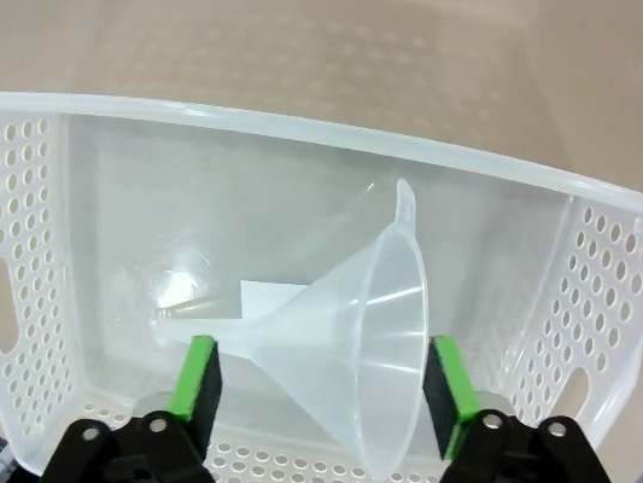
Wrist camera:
Input: Determine whether the point at x=121, y=336 is positioned at a distance of less than 9.8 cm from the camera.
Output: no
Input: what is distance of the point at x=432, y=454 to the camera
(in cm)
Output: 25 cm
Input: I'd like to know which is nearer the camera: the point at x=45, y=318 or the point at x=617, y=175.
Output: the point at x=617, y=175
